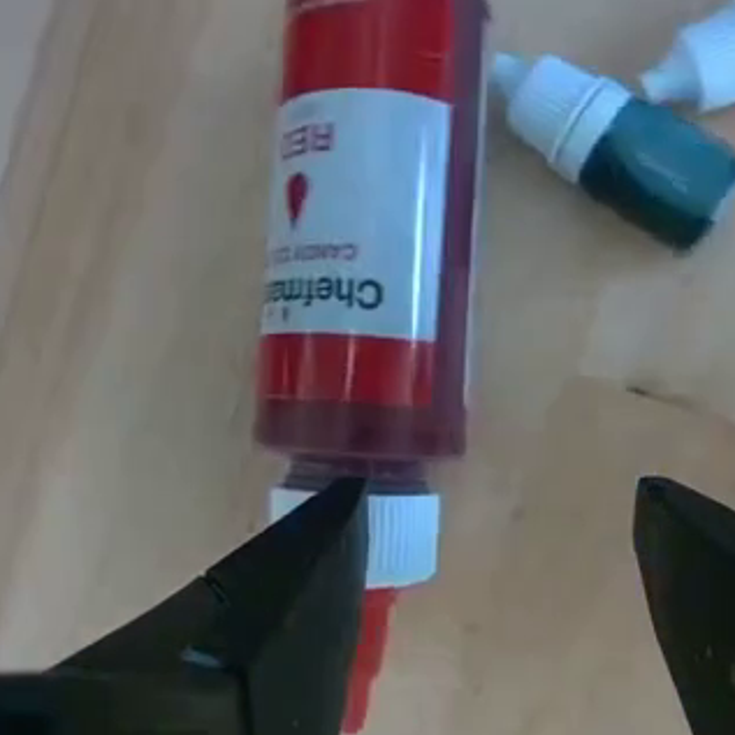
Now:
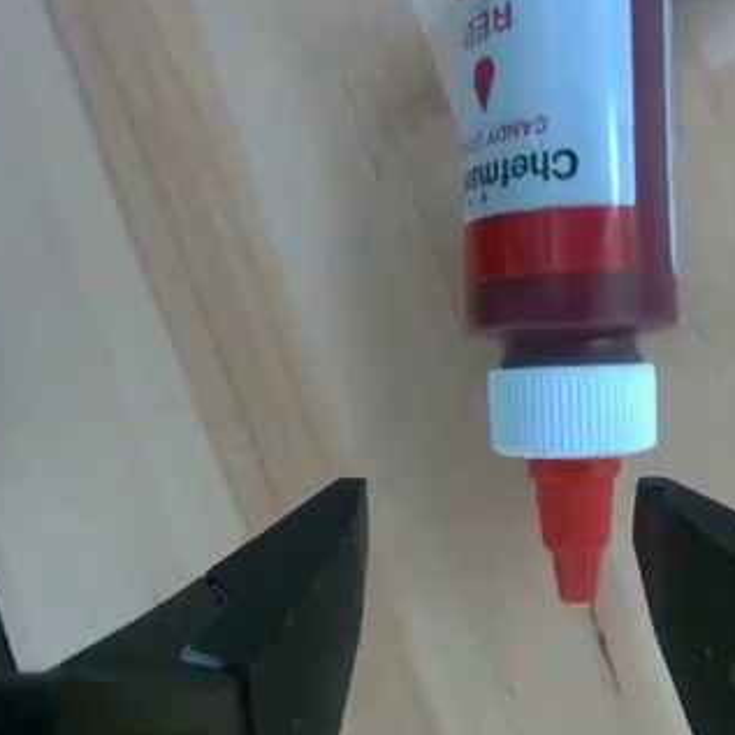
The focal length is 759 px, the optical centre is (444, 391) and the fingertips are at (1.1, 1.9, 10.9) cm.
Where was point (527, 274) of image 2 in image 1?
[318, 398]
